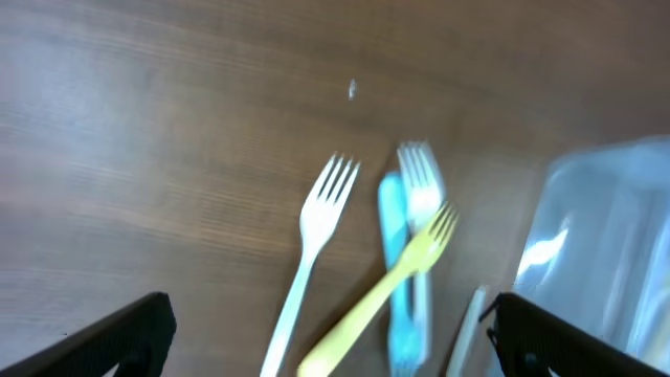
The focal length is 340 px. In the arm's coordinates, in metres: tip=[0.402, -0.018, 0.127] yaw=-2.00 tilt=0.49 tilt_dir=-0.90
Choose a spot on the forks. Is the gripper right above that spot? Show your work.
Forks: pixel (313, 226)
Going straight down, the gripper lands at: (285, 233)
Offset right in the picture ≈ 0.019 m
Offset up in the picture ≈ 0.005 m
Picture right, in the arm's axes = (cos(yaw), sin(yaw)) = (cos(-2.00), sin(-2.00)) = (-0.416, -0.909)
Picture up, in the arm's axes = (-sin(yaw), cos(yaw)) = (0.909, -0.416)
Move = offset right × picture right + offset up × picture up = 0.019 × (-0.416, -0.909) + 0.005 × (0.909, -0.416) = (-0.003, -0.019) m
Goal = tip + move = (0.402, -0.018) + (-0.003, -0.019) = (0.399, -0.037) m
Distance to move = √((-0.003)² + (-0.019)²) = 0.019 m
Lined up (within 0.02 m)? 0.019 < 0.02, so yes
